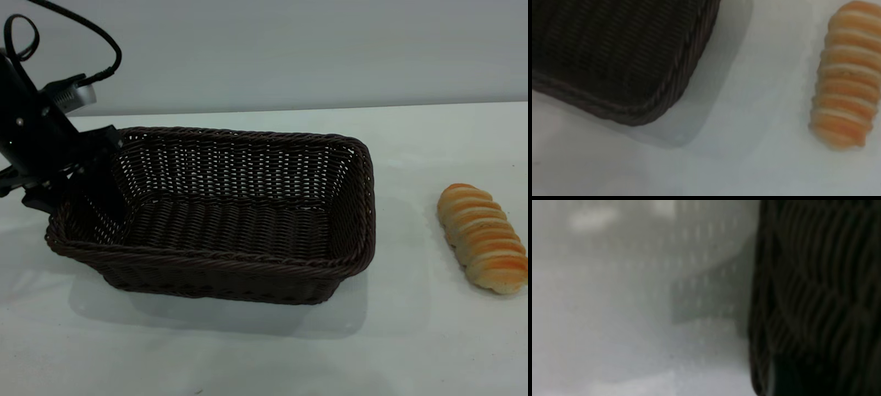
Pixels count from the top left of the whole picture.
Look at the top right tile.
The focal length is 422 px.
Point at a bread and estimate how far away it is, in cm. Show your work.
Pixel: (852, 72)
Edge pixels: (836, 148), (866, 2)
Apparent size = sqrt((866 - 836)^2 + (148 - 2)^2) = 149 px
Physical size: about 14.8 cm
Depth = focal length * physical size / apparent size = 422 * 14.8 / 149 = 41.9 cm
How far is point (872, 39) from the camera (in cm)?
40.4
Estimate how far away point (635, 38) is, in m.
0.445
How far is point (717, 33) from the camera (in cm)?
46.4
